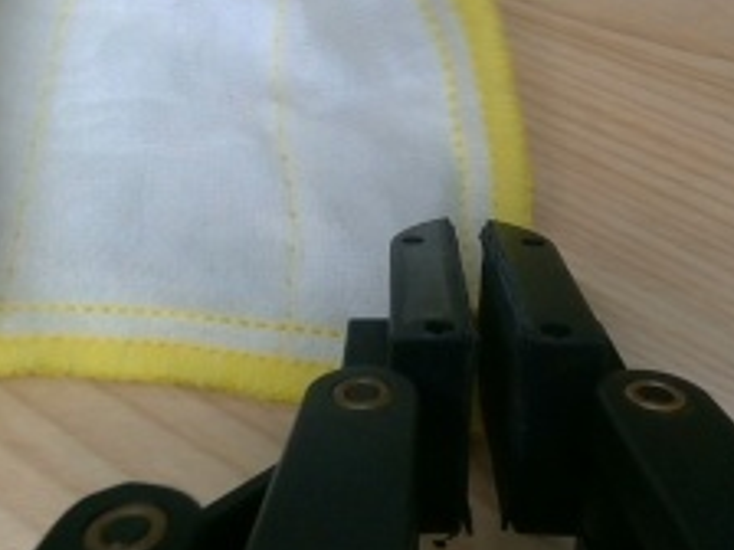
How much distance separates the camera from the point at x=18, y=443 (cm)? roughly 11.0 cm
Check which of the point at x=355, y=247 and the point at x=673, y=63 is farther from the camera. the point at x=673, y=63
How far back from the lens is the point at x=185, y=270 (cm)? roughly 10.3 cm
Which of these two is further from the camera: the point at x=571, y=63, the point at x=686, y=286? the point at x=571, y=63
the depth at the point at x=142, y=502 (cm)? roughly 6.3 cm
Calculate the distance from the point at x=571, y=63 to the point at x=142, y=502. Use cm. roughly 11.5 cm
